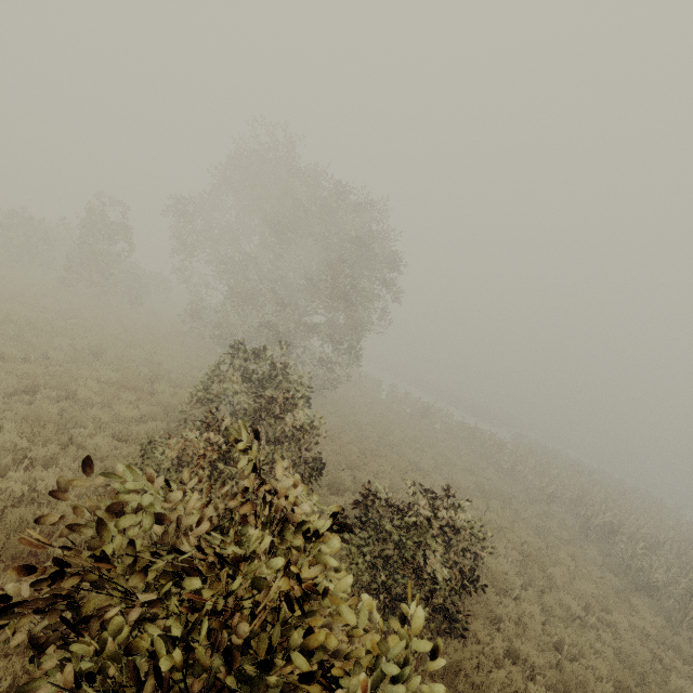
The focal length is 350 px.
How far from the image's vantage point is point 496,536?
11617 millimetres

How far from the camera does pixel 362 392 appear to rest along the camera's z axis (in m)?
29.0

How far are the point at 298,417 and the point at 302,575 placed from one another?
4.37 metres

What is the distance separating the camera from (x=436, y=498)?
7238 mm

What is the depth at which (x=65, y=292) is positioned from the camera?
1897 cm

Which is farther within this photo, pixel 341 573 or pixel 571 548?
pixel 571 548

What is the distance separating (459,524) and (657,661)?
7147 millimetres

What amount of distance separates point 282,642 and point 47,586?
146 centimetres

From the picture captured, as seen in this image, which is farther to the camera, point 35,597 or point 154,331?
point 154,331

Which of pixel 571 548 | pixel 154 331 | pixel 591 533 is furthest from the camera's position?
pixel 154 331

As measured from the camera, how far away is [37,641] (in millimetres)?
2701

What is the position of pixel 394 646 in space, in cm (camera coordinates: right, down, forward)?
(30, 190, 219)

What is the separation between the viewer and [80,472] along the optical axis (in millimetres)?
6469

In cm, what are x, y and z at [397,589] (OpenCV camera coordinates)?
(89, 419, 598)

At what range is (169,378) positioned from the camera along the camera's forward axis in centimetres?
1429

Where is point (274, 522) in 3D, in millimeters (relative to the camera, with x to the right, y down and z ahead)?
(-653, 1596, 3143)

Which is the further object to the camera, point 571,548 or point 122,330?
point 122,330

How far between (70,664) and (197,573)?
117 centimetres

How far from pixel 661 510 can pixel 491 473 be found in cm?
1722

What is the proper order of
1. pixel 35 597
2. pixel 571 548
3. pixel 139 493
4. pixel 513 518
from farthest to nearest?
pixel 513 518
pixel 571 548
pixel 139 493
pixel 35 597

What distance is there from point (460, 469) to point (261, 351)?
1362cm

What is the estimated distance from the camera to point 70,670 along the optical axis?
7.77 feet

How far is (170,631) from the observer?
2195mm
